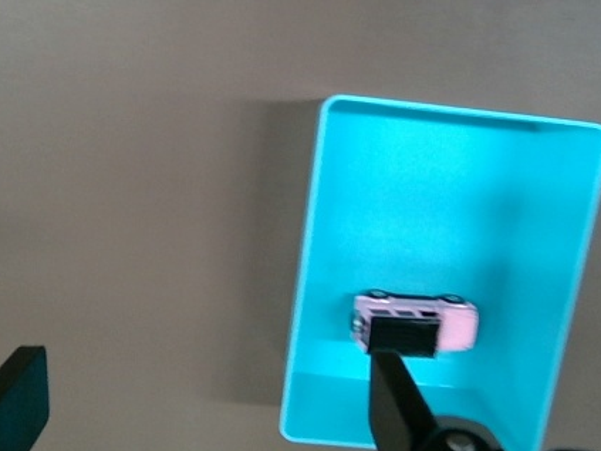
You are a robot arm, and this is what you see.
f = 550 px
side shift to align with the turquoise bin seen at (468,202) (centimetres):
right: 23.0
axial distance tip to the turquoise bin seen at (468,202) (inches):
14.7
